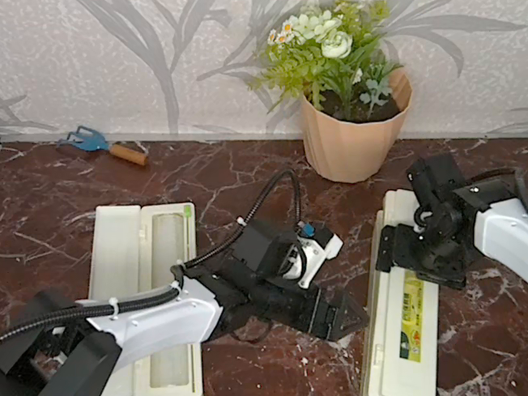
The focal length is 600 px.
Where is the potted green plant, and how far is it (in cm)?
(330, 56), 94.1 cm
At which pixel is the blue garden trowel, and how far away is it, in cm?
(82, 138), 124.4 cm
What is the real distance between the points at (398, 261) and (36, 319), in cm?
51.9
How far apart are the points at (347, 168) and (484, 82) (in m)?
0.336
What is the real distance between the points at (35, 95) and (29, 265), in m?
0.352
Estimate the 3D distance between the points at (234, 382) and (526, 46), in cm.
80.8
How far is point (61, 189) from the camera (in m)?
1.153
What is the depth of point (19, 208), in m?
1.124
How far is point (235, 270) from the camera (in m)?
0.732
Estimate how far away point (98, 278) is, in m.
0.932
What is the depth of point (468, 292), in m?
1.005
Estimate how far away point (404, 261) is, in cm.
83.0
